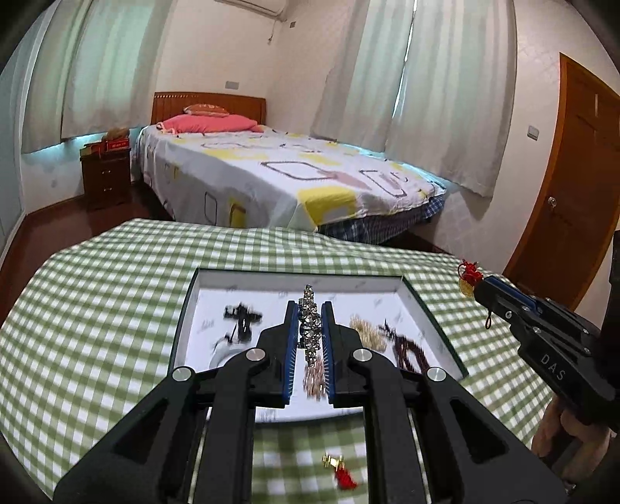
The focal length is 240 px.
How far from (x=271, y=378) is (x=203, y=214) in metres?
0.899

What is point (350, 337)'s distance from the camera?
0.089 meters

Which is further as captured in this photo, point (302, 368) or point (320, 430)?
point (302, 368)

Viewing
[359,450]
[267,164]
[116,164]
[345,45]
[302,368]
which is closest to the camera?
[359,450]

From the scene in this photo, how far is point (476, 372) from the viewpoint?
0.842 ft

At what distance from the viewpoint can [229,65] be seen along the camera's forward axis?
190.2cm

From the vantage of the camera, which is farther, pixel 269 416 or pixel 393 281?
pixel 393 281

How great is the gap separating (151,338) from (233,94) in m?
2.751

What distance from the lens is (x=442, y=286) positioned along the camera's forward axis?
447 millimetres

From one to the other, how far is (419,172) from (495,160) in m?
0.617

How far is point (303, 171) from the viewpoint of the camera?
750mm

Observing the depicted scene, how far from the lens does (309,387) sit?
0.220 m

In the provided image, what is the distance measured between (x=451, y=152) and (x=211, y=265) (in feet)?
5.394

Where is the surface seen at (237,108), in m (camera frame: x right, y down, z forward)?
(-0.810, -1.576, 2.238)

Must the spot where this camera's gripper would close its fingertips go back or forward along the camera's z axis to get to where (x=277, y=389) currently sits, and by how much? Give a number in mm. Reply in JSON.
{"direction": "back", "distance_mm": 69}

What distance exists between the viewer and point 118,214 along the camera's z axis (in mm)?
1376

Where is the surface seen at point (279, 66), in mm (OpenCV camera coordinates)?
(-367, -2151, 2180)

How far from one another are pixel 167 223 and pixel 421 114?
5.647 ft

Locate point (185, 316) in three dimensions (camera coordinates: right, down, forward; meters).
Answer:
(-0.145, 0.077, 0.244)

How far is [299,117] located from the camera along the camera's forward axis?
2.228 m

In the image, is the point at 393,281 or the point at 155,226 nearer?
the point at 393,281

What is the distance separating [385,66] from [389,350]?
2002mm

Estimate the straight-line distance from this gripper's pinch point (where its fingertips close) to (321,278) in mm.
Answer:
226

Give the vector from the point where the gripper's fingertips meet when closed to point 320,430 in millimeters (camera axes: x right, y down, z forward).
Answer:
(10, 139, 53)

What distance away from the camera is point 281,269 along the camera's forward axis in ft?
1.316

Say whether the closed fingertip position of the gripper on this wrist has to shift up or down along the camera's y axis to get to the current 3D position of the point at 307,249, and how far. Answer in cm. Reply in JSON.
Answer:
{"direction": "up", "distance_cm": 3.7}

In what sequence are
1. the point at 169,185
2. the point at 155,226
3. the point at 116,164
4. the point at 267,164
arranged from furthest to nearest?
the point at 116,164, the point at 169,185, the point at 267,164, the point at 155,226
